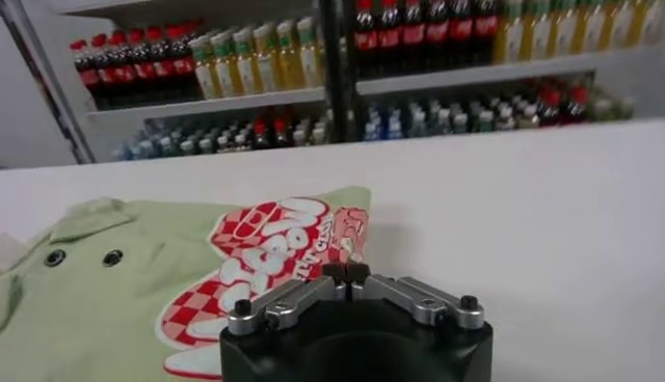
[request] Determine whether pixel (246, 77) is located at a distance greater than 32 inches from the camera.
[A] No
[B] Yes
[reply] B
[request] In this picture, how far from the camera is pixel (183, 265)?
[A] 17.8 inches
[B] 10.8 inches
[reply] B
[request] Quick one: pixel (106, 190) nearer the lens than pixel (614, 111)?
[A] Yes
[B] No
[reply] A
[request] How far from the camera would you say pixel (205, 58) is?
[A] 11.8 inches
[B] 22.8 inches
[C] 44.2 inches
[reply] C
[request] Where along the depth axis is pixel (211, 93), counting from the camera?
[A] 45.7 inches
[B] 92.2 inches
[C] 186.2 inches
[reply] A
